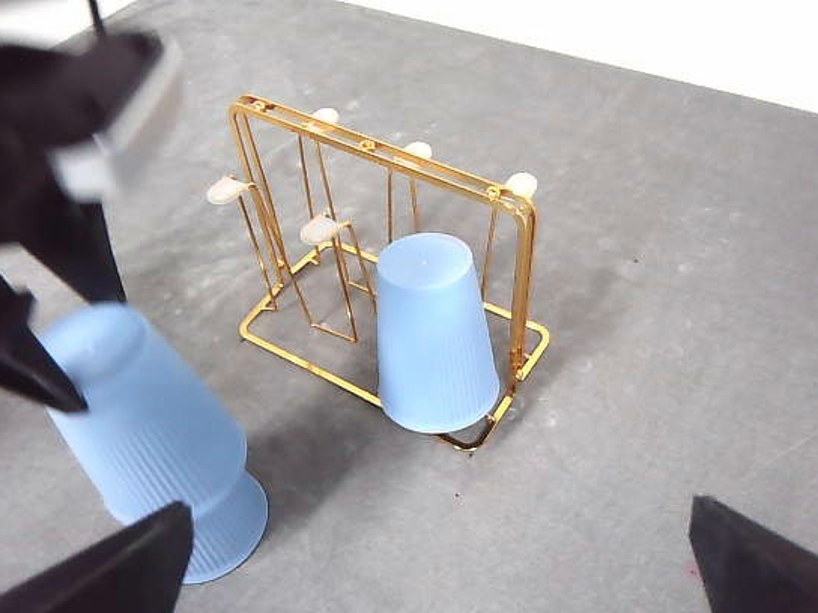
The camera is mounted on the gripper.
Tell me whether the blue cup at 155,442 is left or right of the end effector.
left
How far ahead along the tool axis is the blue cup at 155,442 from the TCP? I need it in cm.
around 19.4 cm
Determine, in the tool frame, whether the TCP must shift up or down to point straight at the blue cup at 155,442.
down
